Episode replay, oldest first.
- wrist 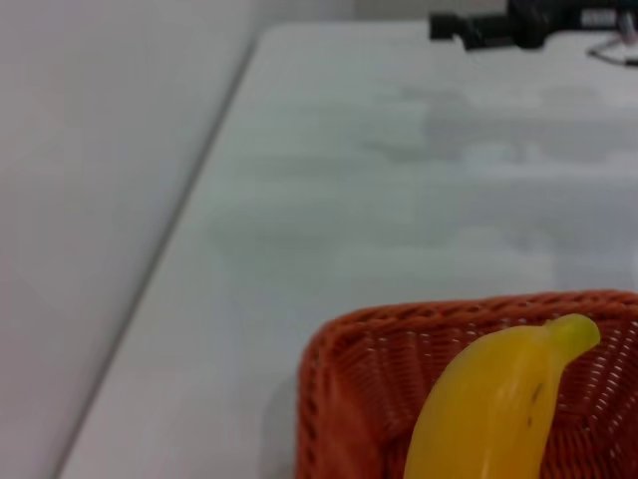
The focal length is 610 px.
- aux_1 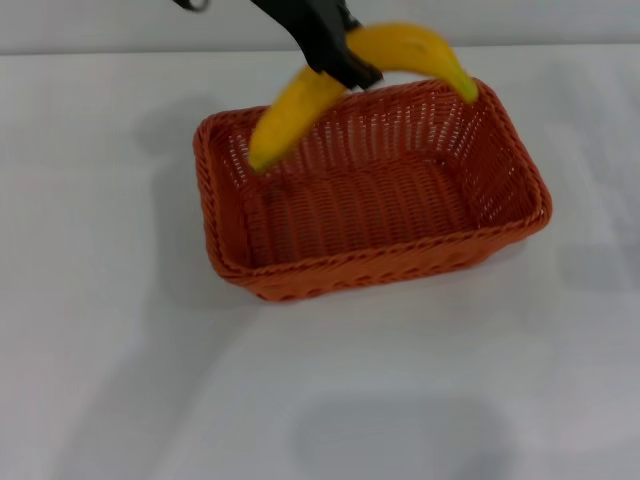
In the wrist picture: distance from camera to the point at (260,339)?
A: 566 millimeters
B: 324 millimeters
A
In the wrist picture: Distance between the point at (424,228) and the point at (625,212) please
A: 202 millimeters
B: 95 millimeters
A
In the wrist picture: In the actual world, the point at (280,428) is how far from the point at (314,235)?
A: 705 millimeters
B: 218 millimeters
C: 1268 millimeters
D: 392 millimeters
B
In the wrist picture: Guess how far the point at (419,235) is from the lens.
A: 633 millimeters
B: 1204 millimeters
A
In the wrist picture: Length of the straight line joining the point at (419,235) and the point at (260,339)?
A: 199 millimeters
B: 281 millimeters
A
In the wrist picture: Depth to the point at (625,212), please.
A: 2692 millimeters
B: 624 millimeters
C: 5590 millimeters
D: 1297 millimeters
B
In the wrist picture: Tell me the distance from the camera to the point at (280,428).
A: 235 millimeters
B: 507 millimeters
B
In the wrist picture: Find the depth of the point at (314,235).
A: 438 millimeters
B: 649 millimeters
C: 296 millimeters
B
